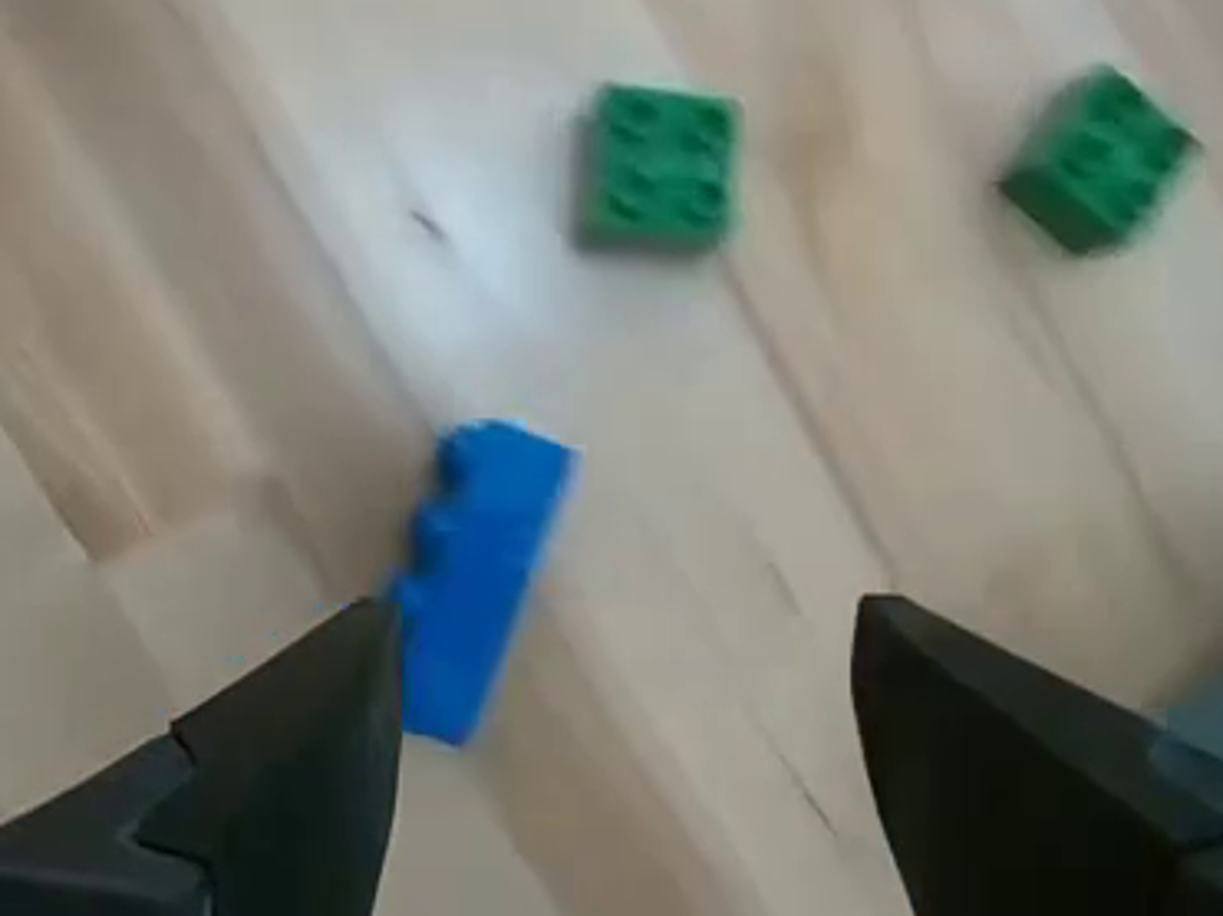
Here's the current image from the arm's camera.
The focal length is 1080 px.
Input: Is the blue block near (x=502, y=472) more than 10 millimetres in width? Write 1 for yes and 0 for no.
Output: 1
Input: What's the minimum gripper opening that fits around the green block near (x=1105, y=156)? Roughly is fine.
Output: 35 millimetres.
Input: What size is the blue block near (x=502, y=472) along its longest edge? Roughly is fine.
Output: 64 millimetres.
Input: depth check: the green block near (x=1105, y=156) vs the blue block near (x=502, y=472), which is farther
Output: The green block.
